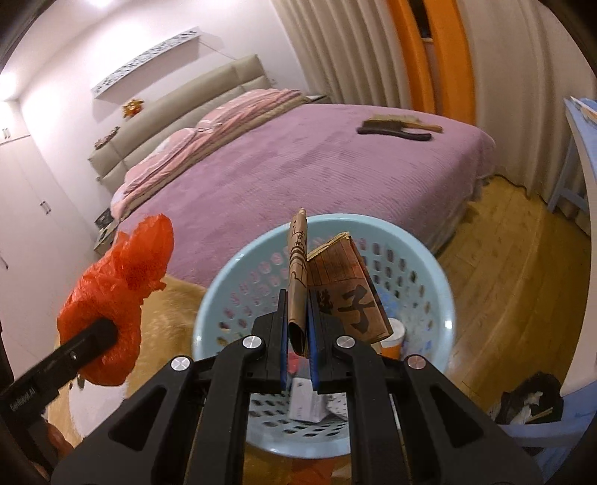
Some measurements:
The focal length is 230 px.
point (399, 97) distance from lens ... 136 centimetres
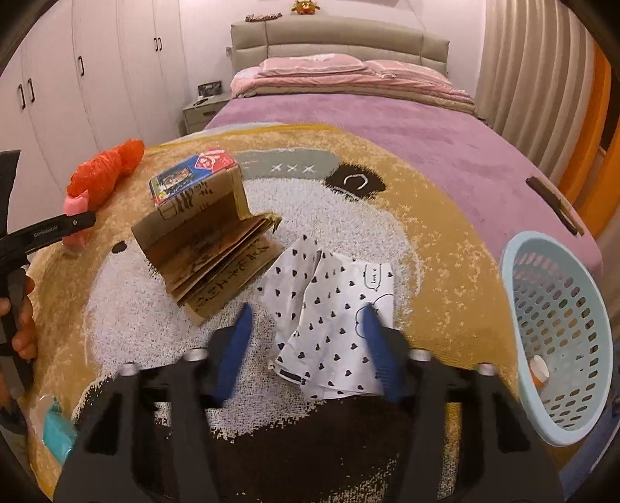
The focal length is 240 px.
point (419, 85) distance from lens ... 116 centimetres
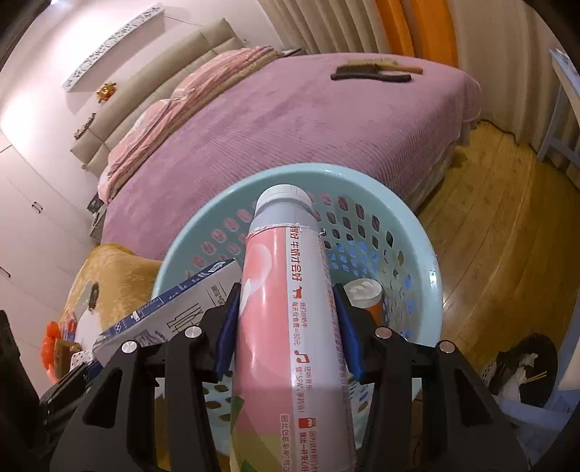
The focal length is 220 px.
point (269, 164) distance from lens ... 53 centimetres
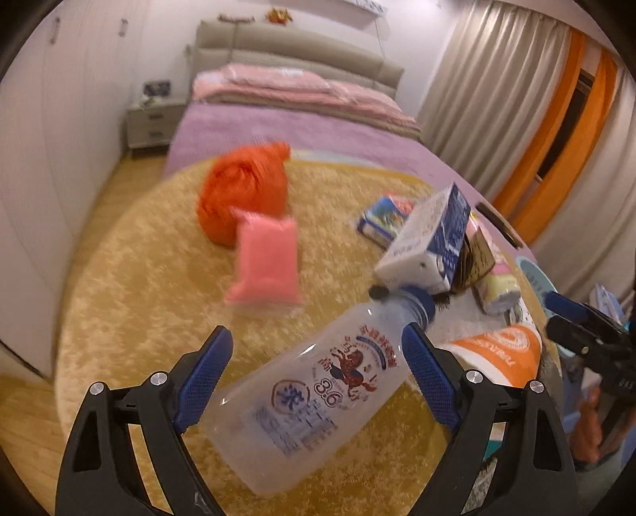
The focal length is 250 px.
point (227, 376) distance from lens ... 12 centimetres
